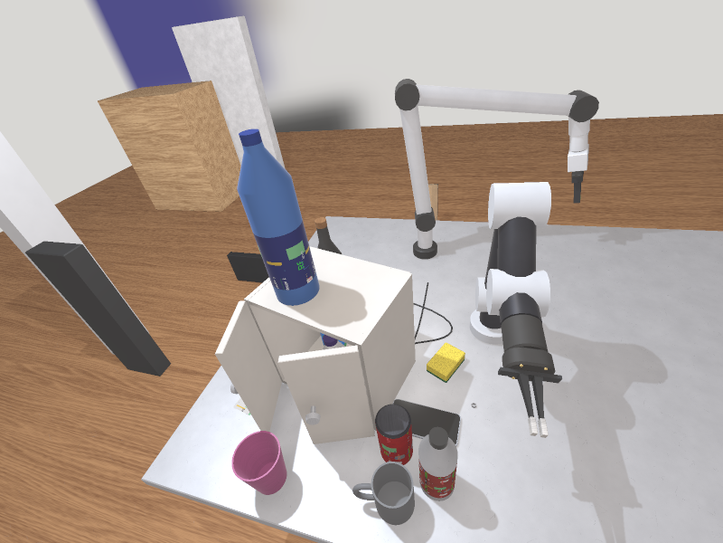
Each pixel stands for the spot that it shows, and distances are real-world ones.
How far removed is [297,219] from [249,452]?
18.16 inches

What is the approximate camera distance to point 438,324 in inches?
37.52

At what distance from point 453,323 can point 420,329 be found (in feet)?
0.30

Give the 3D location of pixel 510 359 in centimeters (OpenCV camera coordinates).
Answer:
(22.4, 13.3, 51.8)

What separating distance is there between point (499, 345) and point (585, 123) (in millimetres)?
628

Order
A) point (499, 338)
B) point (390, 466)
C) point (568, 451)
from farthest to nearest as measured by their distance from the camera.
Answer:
point (499, 338)
point (568, 451)
point (390, 466)

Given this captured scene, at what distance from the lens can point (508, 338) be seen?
54.7cm

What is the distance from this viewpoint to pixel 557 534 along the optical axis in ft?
1.86

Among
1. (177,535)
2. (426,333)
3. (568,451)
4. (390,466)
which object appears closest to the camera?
(390,466)

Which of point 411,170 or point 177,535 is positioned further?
point 177,535

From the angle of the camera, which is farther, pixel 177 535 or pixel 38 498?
pixel 38 498

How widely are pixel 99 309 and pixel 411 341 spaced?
150.1 cm

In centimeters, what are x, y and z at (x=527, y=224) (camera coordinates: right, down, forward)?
(29.0, -8.1, 60.2)

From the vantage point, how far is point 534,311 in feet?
1.84

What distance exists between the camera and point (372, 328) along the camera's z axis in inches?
23.22

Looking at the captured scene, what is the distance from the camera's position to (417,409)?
2.483 ft

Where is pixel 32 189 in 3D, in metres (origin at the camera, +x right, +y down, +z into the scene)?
(-1.435, -0.357, 1.502)

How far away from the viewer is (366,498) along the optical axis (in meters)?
0.62

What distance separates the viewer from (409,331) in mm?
769

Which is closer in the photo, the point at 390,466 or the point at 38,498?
the point at 390,466

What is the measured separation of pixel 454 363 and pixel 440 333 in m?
0.12

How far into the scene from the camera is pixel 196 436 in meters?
0.78

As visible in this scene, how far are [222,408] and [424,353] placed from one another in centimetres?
51.2
